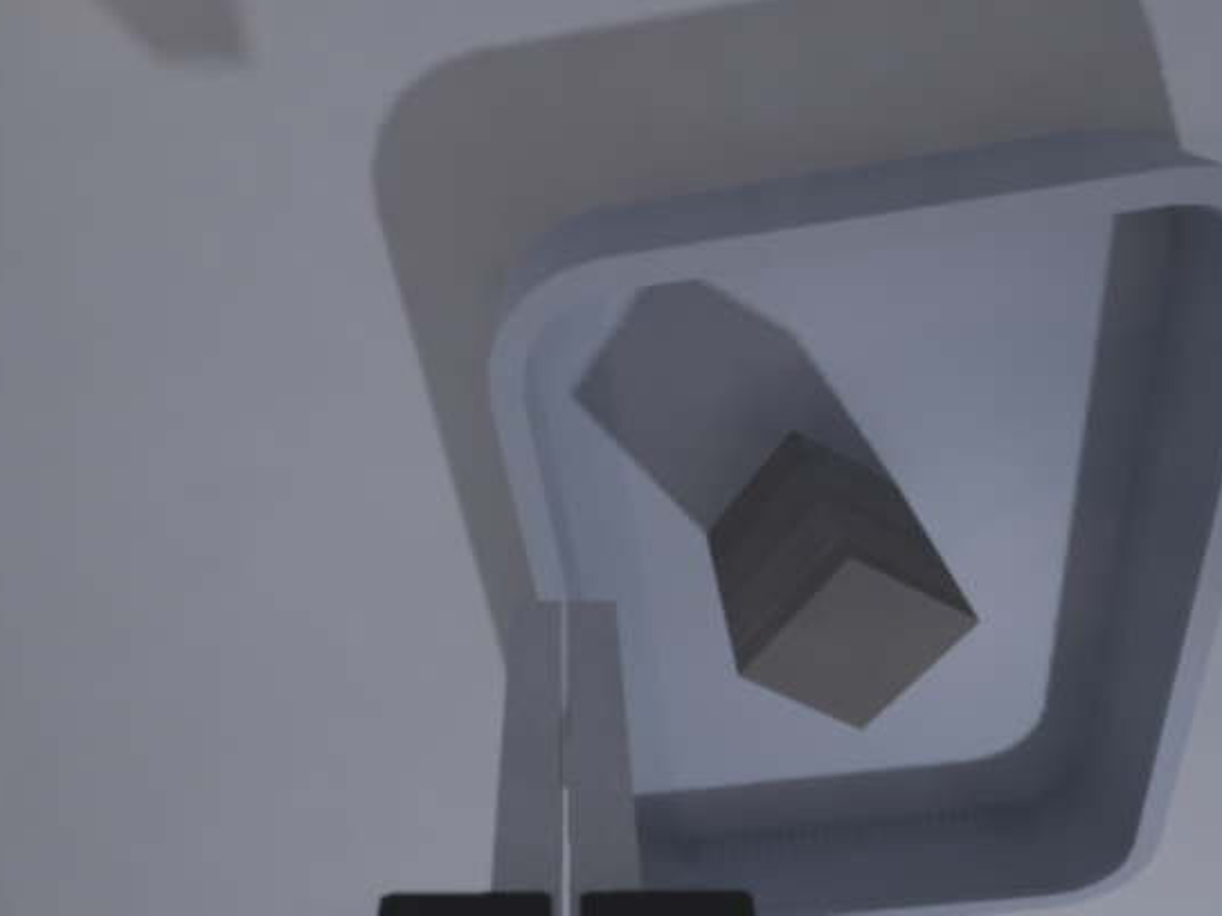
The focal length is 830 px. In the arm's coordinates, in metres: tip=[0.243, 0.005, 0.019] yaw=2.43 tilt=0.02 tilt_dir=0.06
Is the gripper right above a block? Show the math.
Block: pixel (831, 584)
Going straight down, the gripper lands at: (566, 392)
Offset right in the picture ≈ 0.056 m
Offset up in the picture ≈ -0.019 m
Picture right, in the arm's axes = (cos(yaw), sin(yaw)) = (cos(2.43), sin(2.43)) = (-0.757, 0.653)
Picture up, in the arm's axes = (-sin(yaw), cos(yaw)) = (-0.653, -0.757)
Move = offset right × picture right + offset up × picture up = 0.056 × (-0.757, 0.653) + (-0.019) × (-0.653, -0.757) = (-0.030, 0.051) m
Target = tip + move = (0.243, 0.005) + (-0.030, 0.051) = (0.213, 0.056) m
Distance to move = √((-0.030)² + 0.051²) = 0.059 m
Lined up (within 0.02 m)? 0.059 ≥ 0.02, so no
